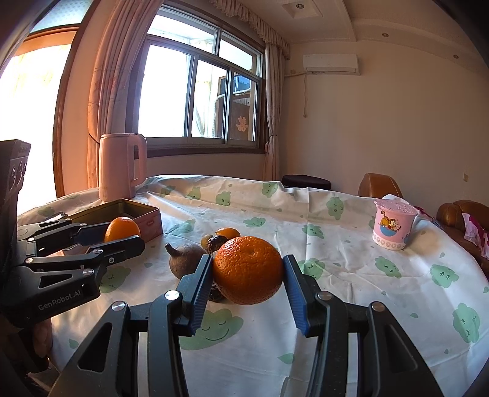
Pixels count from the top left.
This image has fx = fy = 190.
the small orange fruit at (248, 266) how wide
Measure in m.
About 0.042 meters.

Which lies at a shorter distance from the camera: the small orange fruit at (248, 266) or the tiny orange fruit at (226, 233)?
I'd say the small orange fruit.

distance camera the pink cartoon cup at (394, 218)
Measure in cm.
Depth: 27.4 centimeters.

